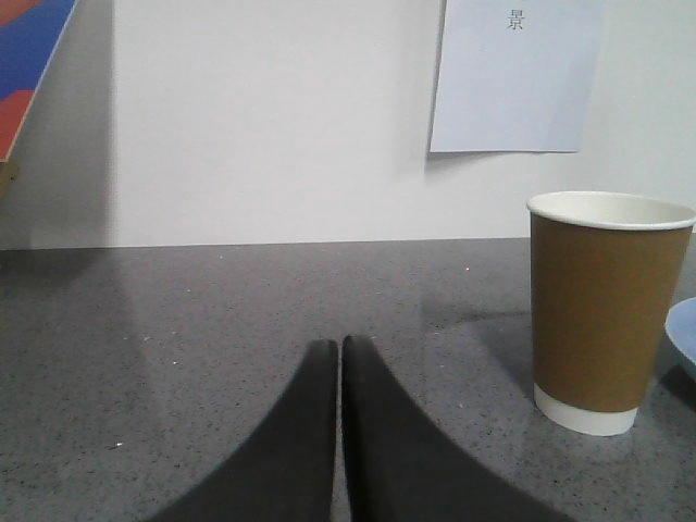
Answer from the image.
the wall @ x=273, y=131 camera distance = 647 mm.
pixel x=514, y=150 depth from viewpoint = 671 mm.
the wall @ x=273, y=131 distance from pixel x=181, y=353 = 331 mm.
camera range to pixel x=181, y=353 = 399 mm.
